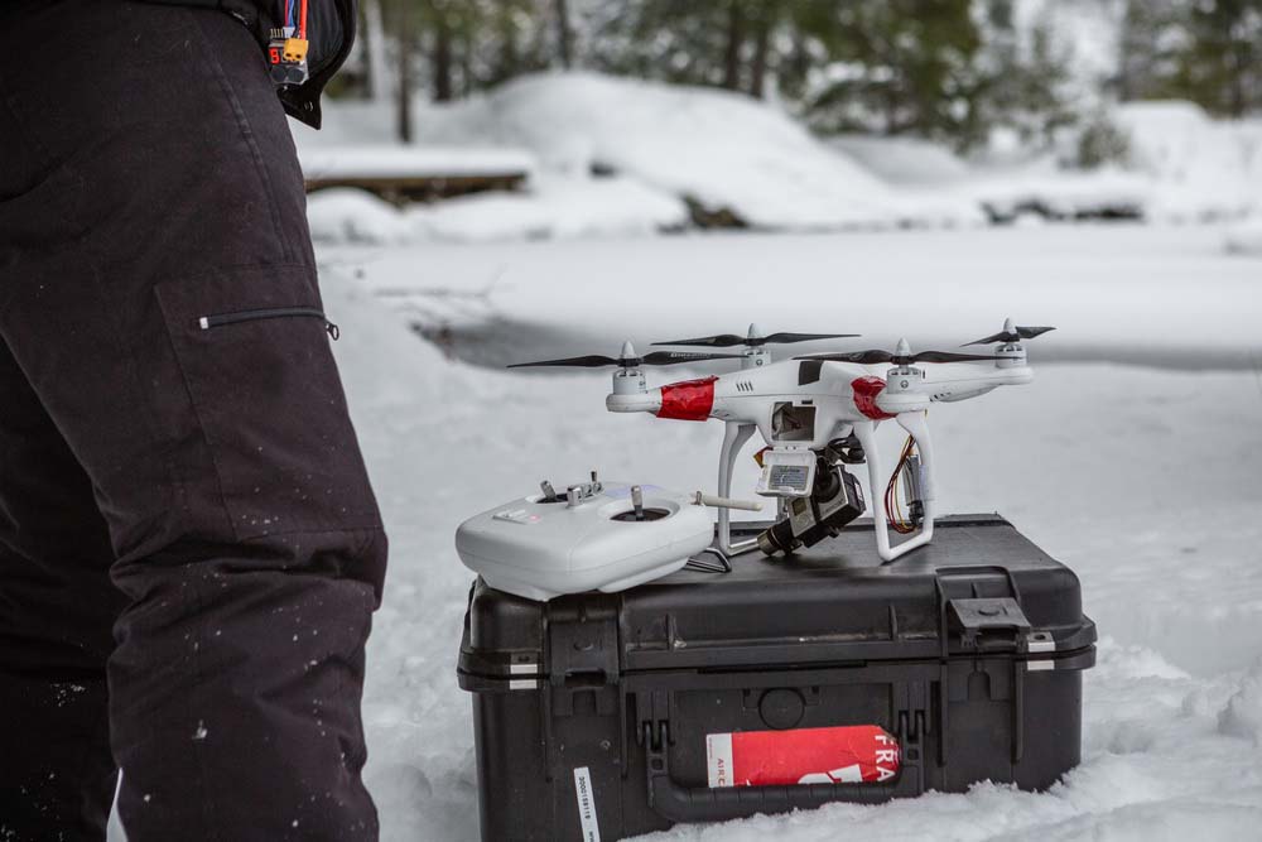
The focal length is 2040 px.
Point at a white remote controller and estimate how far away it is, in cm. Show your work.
Location: (584, 538)
Endpoints: (458, 551), (713, 525)
Size in pixels = √((713 − 458)² + (551 − 525)²) = 256 px
Actual size ≈ 19.7 cm
Distance from the camera = focal length × actual size / size in pixels = 2040 × 19.7 / 256 = 157.0 cm
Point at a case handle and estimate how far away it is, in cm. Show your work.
Location: (759, 795)
Endpoints: (650, 790), (923, 790)
Size in pixels = 923 − 650 = 273 px
Actual size ≈ 21.5 cm
Distance from the camera = focal length × actual size / size in pixels = 2040 × 21.5 / 273 = 160.7 cm
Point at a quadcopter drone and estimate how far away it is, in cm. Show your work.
Location: (817, 426)
Endpoints: (518, 365), (1029, 380)
Size in pixels = √((1029 − 518)² + (380 − 365)²) = 511 px
Actual size ≈ 41.8 cm
Distance from the camera = focal length × actual size / size in pixels = 2040 × 41.8 / 511 = 166.9 cm
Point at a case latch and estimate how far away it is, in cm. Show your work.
Location: (988, 622)
Endpoints: (949, 615), (1029, 630)
Size in pixels = √((1029 − 949)² + (630 − 615)²) = 81 px
Actual size ≈ 6.3 cm
Distance from the camera = focal length × actual size / size in pixels = 2040 × 6.3 / 81 = 158.7 cm
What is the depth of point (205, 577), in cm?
126.5
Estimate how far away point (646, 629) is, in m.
1.583
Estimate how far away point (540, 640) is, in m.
1.576
